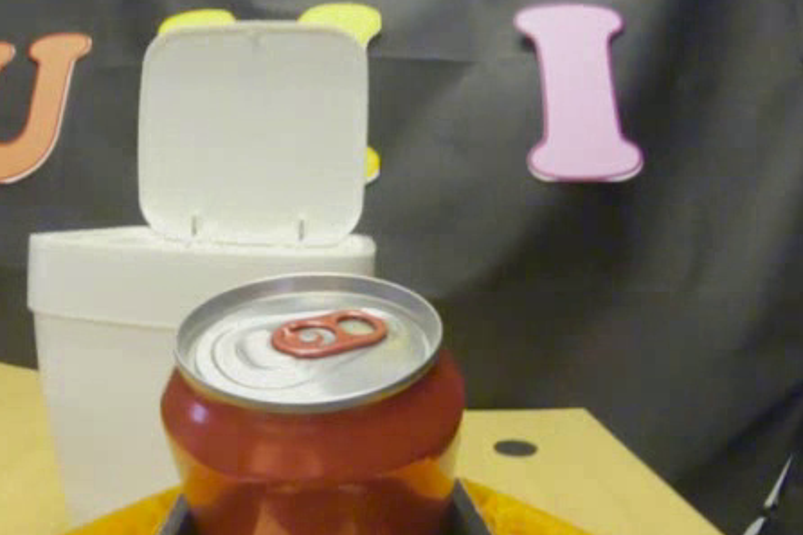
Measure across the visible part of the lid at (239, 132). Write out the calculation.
Actual size ≈ 19.3 cm
Opposite edges: (137, 128), (364, 137)
Apparent size = √((364 − 137)² + (137 − 128)²) = 227 px
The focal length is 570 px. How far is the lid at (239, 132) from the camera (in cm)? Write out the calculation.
Distance from the camera = focal length × actual size / apparent size = 570 × 19.3 / 227 = 48.5 cm
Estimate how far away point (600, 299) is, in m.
0.767
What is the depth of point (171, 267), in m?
0.282
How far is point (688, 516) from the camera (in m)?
0.427
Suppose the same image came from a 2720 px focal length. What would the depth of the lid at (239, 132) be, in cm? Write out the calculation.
Distance from the camera = focal length × actual size / apparent size = 2720 × 19.3 / 227 = 231.3 cm
